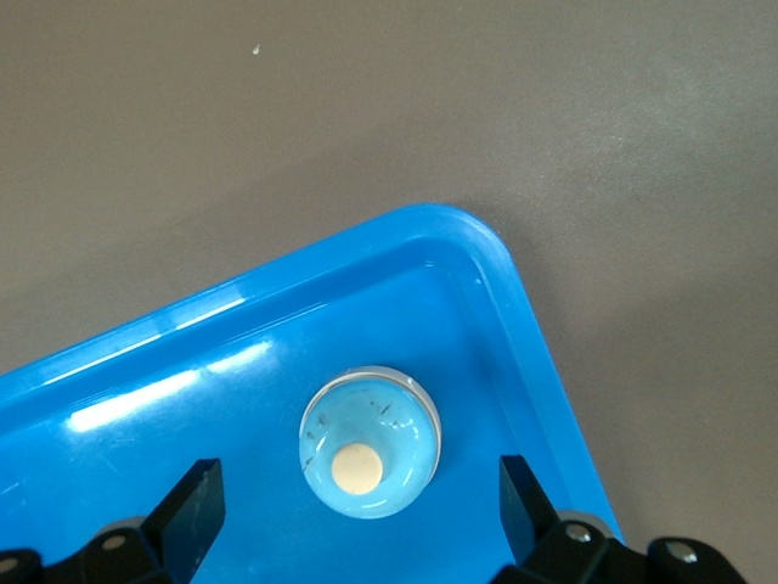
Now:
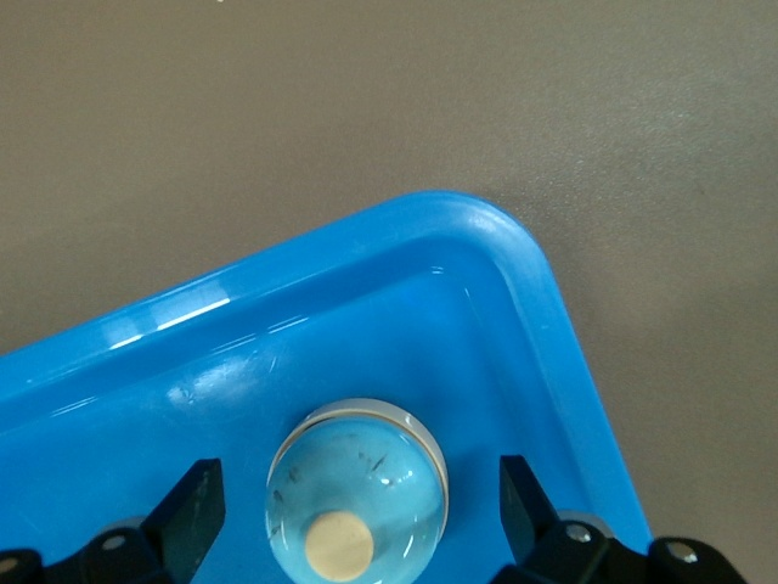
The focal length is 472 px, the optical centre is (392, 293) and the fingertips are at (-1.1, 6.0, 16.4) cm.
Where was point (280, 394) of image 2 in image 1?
[307, 364]
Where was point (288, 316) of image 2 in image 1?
[309, 304]
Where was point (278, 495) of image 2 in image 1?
[310, 435]
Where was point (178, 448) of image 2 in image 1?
[228, 407]
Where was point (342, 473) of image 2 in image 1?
[358, 416]
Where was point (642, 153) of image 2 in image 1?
[590, 169]
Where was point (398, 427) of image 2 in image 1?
[401, 386]
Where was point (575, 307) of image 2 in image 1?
[539, 292]
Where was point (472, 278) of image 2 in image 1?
[458, 270]
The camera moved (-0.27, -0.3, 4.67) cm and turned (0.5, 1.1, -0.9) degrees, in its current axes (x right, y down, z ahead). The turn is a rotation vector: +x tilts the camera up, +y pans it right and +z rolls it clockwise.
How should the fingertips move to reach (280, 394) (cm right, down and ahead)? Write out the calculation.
In image 1: (307, 364)
Lens distortion: small
Without the rotation = (307, 364) rotated by (-0.5, -1.1, 0.9) degrees = (296, 367)
Shift in y = 367 - 394 = -27 px
Pixels from centre = 367 - 293 = 74 px
Depth = (focal length × move down - pixels from centre × move ahead) / shift = (472 × (-0.3) - 74 × 4.67) / (-27) = (-141.6 - 345.58) / (-27) = -487.18 / (-27) = 18.0 cm
Right of the camera = (x - centre x) × depth / focal length = (280 - 392) × 18.0 / 472 = -4.3 cm
Down from the camera = (y - centre y) × depth / focal length = (394 - 293) × 18.0 / 472 = 3.9 cm
Offset = (right, down, depth) - fingertips = (-4.3, 3.9, 18.0) - (-1.1, 6.0, 16.4) = (-3.2, -2.1, 1.6) cm
Between the fingers? no
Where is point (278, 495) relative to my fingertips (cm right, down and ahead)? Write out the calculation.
In image 1: (310, 435)
Lens distortion: small
Without the rotation = (310, 435) rotated by (-0.5, -1.1, 0.9) degrees = (298, 439)
Shift in y = 439 - 495 = -56 px
Pixels from centre = 439 - 293 = 146 px
Depth = (focal length × move down - pixels from centre × move ahead) / shift = (472 × (-0.3) - 146 × 4.67) / (-56) = (-141.6 - 681.82) / (-56) = -823.42 / (-56) = 14.7 cm
Right of the camera = (x - centre x) × depth / focal length = (278 - 392) × 14.7 / 472 = -3.6 cm
Down from the camera = (y - centre y) × depth / focal length = (495 - 293) × 14.7 / 472 = 6.3 cm
Offset = (right, down, depth) - fingertips = (-3.6, 6.3, 14.7) - (-1.1, 6.0, 16.4) = (-2.5, 0.3, -1.7) cm
Between the fingers? maybe
